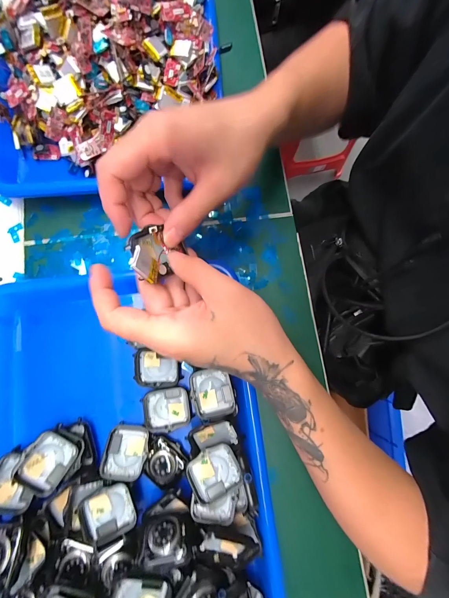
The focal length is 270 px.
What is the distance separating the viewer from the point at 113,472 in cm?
23.6

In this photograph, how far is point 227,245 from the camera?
30.0cm

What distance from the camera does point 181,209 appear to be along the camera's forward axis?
197 millimetres

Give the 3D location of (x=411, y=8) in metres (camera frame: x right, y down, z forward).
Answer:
(0.150, -0.234, 0.217)

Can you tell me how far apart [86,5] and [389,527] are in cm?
51.1

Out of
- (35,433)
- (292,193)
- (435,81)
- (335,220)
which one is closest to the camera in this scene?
(435,81)

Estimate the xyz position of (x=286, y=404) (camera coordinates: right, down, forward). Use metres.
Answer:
(0.043, 0.073, 0.187)

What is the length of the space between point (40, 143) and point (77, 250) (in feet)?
0.41

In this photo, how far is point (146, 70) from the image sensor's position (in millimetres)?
263

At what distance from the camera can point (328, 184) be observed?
470 mm

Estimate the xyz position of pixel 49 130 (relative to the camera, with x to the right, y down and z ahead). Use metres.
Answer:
(-0.181, -0.174, 0.278)

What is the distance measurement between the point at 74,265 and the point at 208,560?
0.30m

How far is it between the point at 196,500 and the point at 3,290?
0.847 feet

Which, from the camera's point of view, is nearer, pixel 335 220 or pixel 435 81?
pixel 435 81

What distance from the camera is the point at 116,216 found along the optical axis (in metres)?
0.18

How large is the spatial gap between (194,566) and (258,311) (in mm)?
209

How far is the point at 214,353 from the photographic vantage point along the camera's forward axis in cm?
17.0

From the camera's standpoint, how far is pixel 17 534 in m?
0.21

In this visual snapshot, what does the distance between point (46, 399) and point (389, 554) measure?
31.8 centimetres

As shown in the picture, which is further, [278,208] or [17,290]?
[278,208]

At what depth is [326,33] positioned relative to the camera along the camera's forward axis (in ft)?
0.89

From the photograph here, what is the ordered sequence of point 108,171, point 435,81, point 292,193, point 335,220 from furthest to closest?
point 292,193 → point 335,220 → point 435,81 → point 108,171
